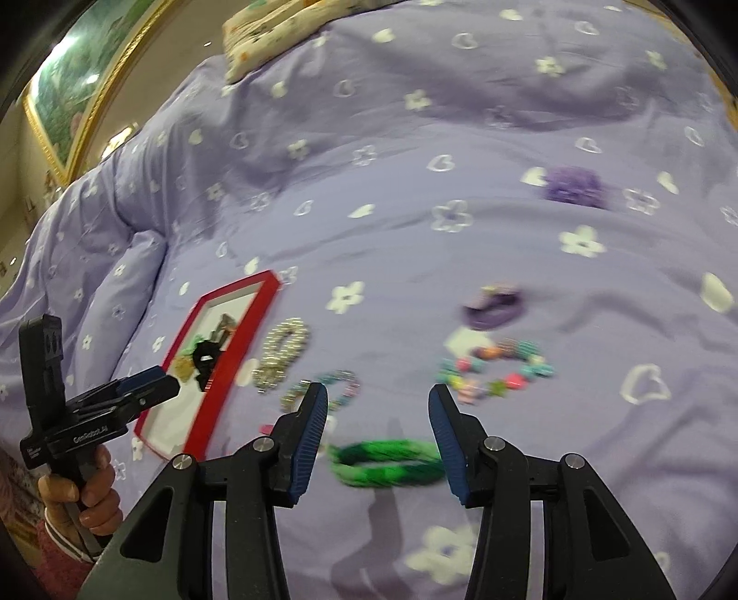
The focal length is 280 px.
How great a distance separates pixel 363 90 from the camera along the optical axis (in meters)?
0.397

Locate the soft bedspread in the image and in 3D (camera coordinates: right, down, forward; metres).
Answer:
(415, 139), at (0.068, -0.297, 0.406)

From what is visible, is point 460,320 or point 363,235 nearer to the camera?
point 460,320

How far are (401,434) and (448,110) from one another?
18.59 inches

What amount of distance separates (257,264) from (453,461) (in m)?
0.489

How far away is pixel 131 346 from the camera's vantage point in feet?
1.839

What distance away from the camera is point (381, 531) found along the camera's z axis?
136 millimetres

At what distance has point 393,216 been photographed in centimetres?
34.3

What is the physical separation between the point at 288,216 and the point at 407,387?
1.325 feet

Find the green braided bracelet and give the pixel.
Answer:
(388, 463)

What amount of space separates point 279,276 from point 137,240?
0.724 meters

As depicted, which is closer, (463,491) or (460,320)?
(463,491)

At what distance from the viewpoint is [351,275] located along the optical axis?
31.9 cm

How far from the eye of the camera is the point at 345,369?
0.789ft

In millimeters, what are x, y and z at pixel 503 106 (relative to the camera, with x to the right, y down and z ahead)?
(200, -328, 319)

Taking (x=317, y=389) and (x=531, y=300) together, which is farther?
(x=531, y=300)

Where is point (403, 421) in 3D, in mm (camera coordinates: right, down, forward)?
(19, 73, 188)

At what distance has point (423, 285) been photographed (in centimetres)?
26.0

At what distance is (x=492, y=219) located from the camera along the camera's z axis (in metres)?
0.267
